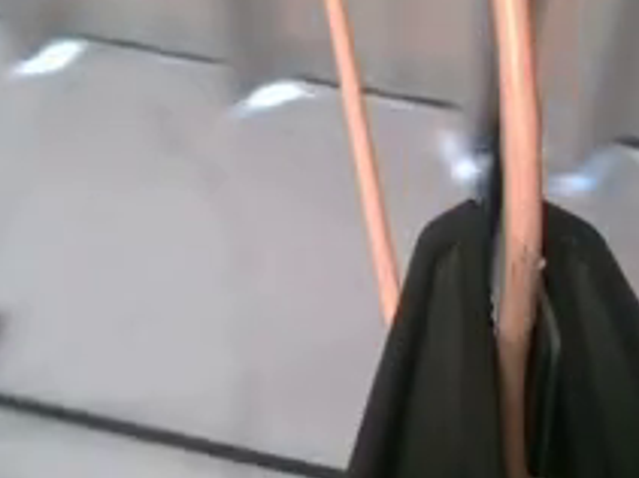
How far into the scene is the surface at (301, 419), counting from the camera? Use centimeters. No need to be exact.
131 cm
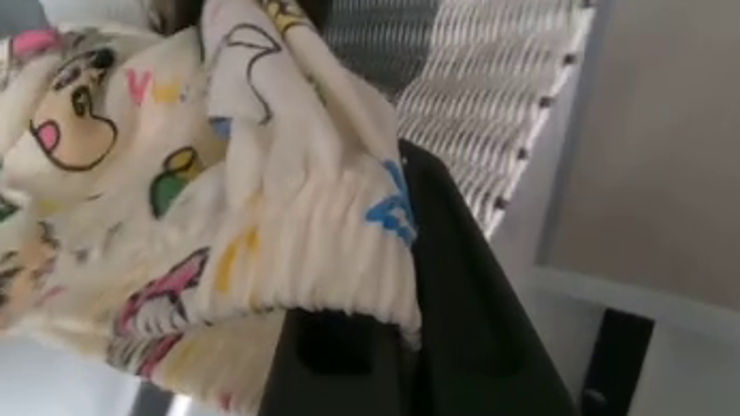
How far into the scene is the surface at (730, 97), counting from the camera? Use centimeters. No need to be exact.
95 cm
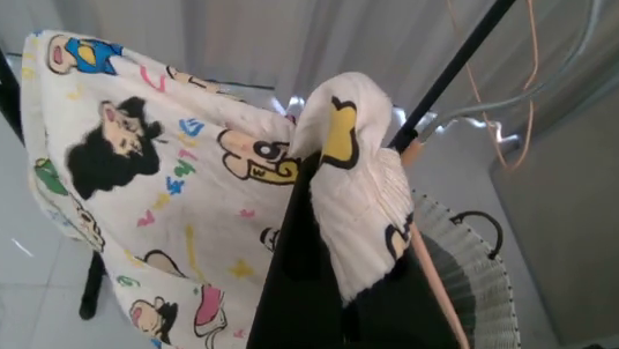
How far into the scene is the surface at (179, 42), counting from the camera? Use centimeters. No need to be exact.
139 cm
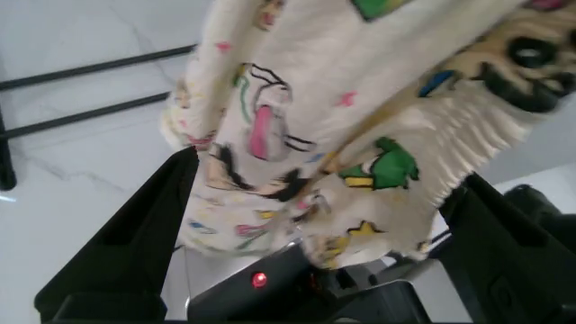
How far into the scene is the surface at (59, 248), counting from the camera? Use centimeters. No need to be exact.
67 cm
